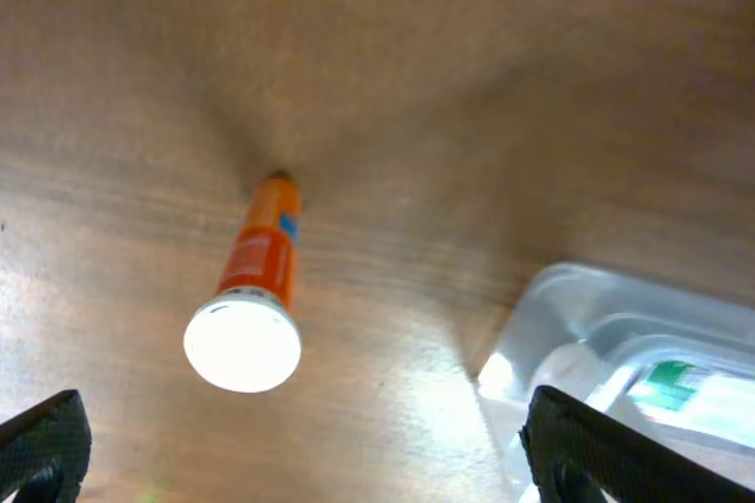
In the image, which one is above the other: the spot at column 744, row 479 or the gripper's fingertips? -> The gripper's fingertips
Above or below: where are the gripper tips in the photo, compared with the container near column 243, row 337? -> Below
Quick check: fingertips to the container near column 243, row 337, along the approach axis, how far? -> Roughly 40 millimetres
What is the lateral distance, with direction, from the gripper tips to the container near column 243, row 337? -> Left: 20 millimetres
